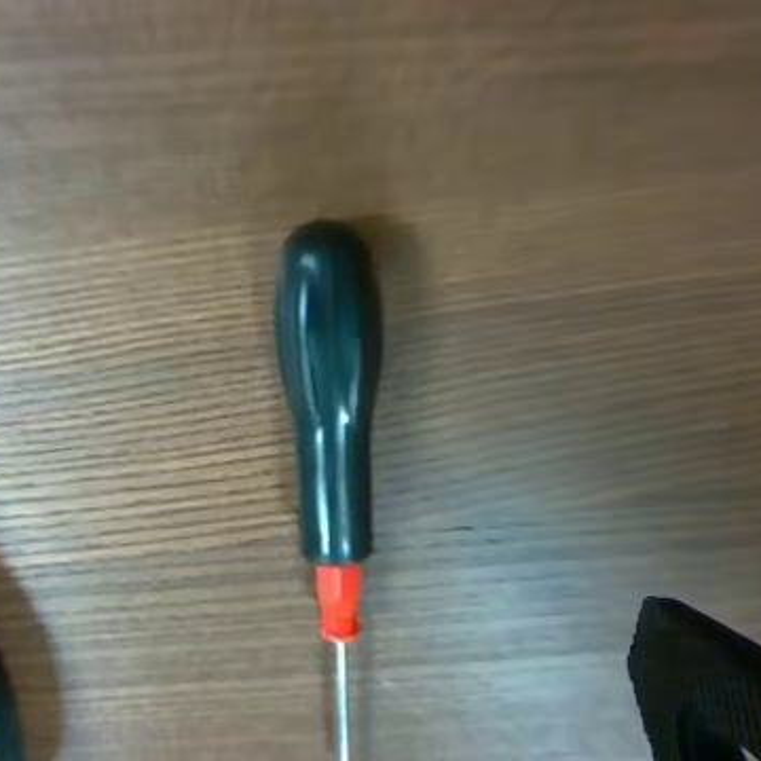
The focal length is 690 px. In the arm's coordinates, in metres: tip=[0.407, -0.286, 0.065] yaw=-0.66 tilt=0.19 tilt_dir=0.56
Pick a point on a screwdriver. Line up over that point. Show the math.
Screwdriver: at (330, 423)
Going straight down, the gripper lands at: (283, 444)
Gap right in the image ≈ 0.009 m
Gap up in the image ≈ 0.011 m
Image right, in the arm's axes = (cos(yaw), sin(yaw)) = (cos(-0.66), sin(-0.66)) = (0.790, -0.613)
Image up, in the arm's axes = (-sin(yaw), cos(yaw)) = (0.613, 0.790)
Move = gap right · image right + gap up · image up = 0.009 · (0.790, -0.613) + 0.011 · (0.613, 0.790) = (0.014, 0.003) m
New position = tip + move = (0.407, -0.286) + (0.014, 0.003) = (0.421, -0.283) m
Distance to move = √(0.014² + 0.003²) = 0.014 m
Lined up before the move (within 0.02 m)? 0.014 < 0.02, so yes
